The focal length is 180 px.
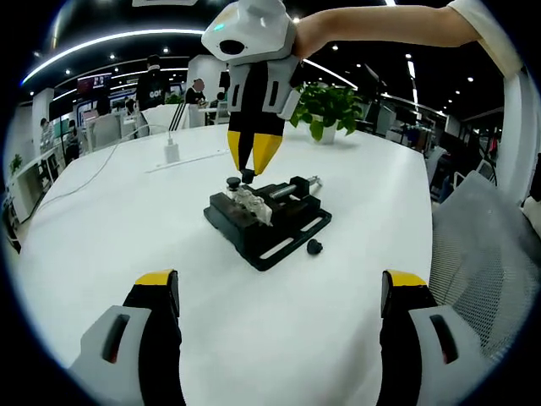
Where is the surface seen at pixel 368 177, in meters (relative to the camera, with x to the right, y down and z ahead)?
(0.271, -0.063, 0.485)

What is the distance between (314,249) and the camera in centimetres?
20.7

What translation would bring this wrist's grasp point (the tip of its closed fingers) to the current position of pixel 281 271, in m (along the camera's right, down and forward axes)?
(0.002, 0.022, 0.071)

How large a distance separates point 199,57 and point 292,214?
666.4 cm

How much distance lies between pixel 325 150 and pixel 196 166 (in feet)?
1.619

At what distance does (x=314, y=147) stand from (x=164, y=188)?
0.595m

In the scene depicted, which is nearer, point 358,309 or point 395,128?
point 358,309

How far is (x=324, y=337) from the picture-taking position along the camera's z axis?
0.391 feet

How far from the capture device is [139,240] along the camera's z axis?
18.7 cm

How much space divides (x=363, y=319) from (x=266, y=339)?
0.096 metres

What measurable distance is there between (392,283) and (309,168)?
425 millimetres

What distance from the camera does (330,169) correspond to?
0.496m

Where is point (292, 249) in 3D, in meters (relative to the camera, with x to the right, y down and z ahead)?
(0.018, 0.063, 0.213)

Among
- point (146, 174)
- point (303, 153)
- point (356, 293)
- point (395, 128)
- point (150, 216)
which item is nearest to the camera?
point (356, 293)

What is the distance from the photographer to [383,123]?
406.8 centimetres

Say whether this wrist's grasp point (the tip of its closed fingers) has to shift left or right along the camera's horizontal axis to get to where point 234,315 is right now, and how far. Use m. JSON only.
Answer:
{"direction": "left", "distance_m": 0.042}

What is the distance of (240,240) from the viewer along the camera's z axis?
0.193 meters

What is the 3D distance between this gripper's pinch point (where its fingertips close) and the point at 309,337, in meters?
0.068

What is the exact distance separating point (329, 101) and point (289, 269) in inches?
28.73

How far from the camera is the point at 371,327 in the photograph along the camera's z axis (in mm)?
123

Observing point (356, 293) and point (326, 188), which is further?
point (326, 188)

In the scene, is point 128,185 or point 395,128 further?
point 395,128

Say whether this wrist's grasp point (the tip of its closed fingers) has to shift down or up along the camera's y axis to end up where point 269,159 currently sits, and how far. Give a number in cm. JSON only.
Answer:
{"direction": "up", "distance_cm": 9.9}

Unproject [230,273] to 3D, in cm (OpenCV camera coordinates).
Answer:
(-5.0, 8.1, 17.5)

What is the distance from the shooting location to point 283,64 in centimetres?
13.8

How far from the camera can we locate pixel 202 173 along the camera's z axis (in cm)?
39.3

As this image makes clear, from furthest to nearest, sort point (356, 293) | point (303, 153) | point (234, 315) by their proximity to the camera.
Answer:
1. point (303, 153)
2. point (356, 293)
3. point (234, 315)
